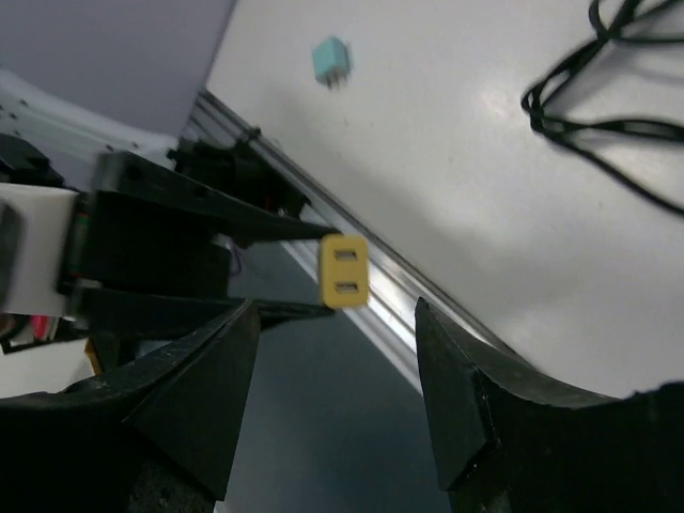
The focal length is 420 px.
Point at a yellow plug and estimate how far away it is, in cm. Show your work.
Pixel: (343, 253)
Edges: (343, 235), (343, 307)
Span in the image = 307 - 235 = 72 px
True span ≈ 4.0 cm
Depth = focal length × true span / span in the image = 420 × 4.0 / 72 = 23.3 cm
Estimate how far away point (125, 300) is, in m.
0.191
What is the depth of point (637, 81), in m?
0.320
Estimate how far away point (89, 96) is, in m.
0.689
